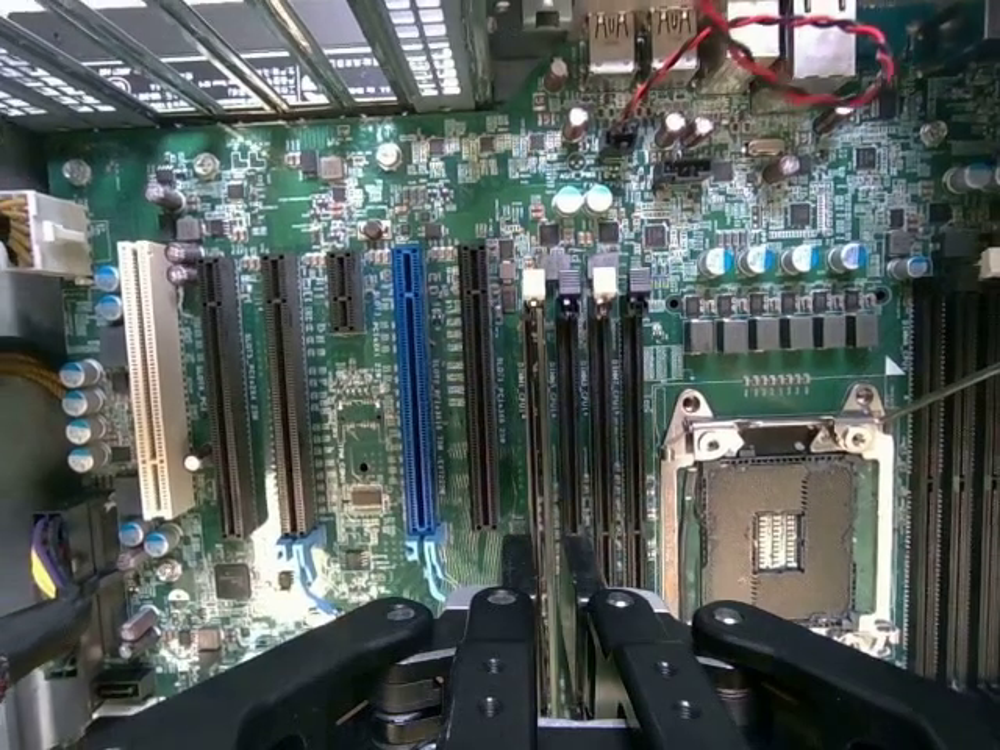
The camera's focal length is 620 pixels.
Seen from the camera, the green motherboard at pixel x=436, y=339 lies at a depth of 20 centimetres.
